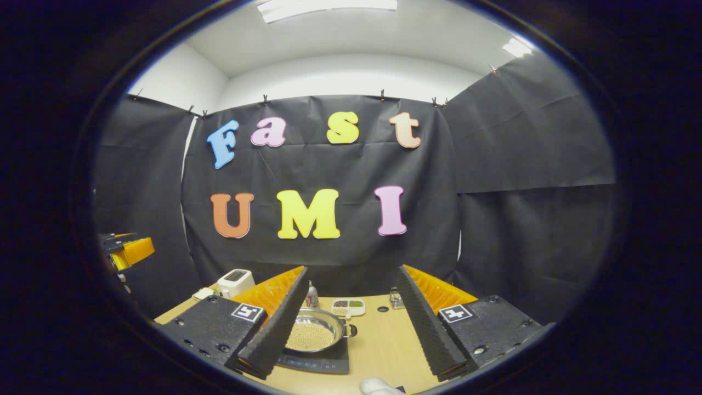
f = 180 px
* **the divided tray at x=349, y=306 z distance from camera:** 71.0 cm
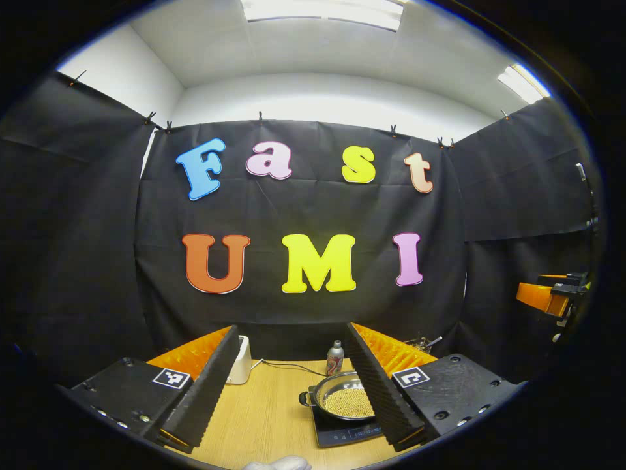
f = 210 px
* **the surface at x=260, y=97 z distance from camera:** 105.4 cm
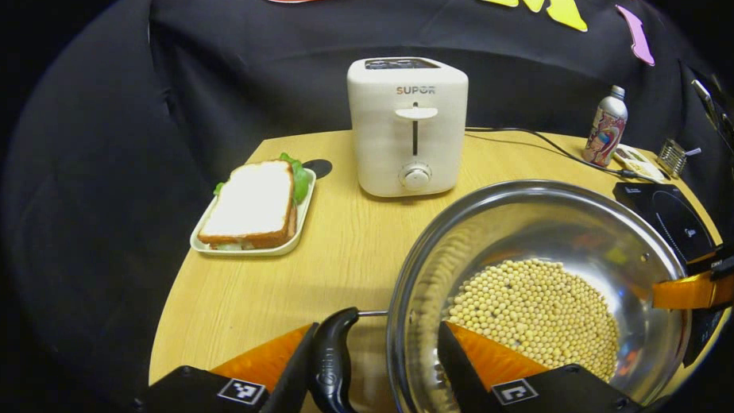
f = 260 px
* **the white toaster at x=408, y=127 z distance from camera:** 21.7 cm
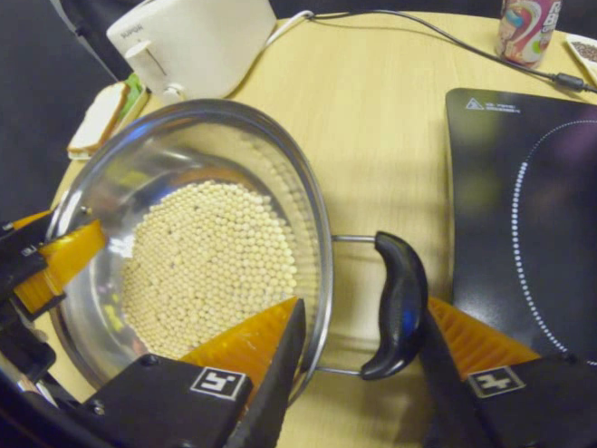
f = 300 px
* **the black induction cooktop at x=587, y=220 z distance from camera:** 11.2 cm
